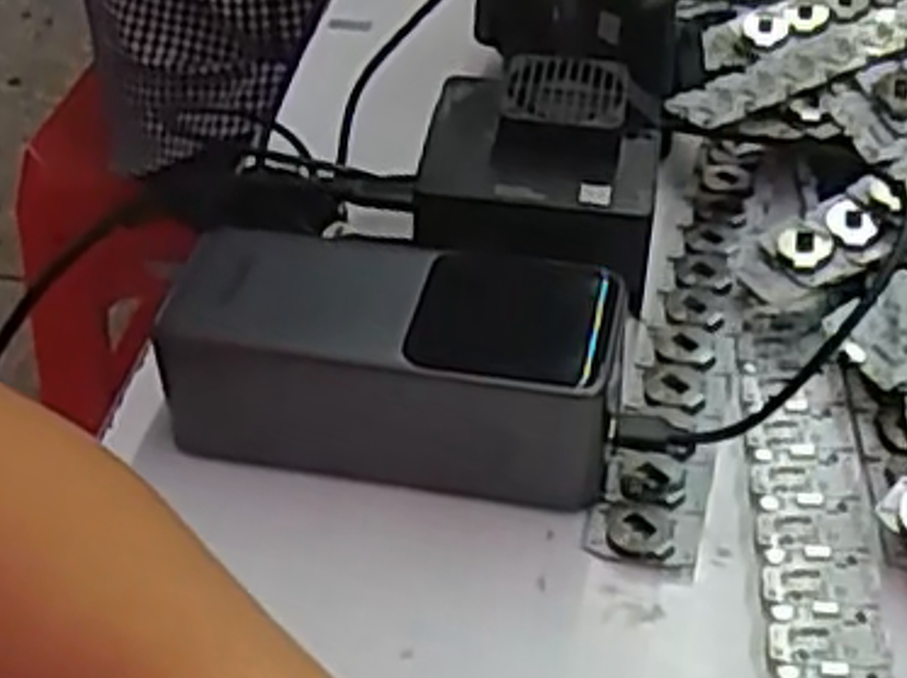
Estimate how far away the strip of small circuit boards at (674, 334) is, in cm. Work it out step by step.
Endpoints: (723, 141), (633, 562)
Real span ≈ 13.9 cm
Span in the image = sqrt((723 - 633)^2 + (562 - 141)^2) = 431 px
Focal length ≈ 1360 px
Distance from the camera = focal length * real span / span in the image = 1360 * 13.9 / 431 = 43.9 cm
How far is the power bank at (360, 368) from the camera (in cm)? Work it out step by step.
Endpoints: (153, 330), (611, 398)
Real span ≈ 13.6 cm
Span in the image = sqrt((611 - 153)^2 + (398 - 330)^2) = 463 px
Distance from the camera = focal length * real span / span in the image = 1360 * 13.6 / 463 = 39.9 cm
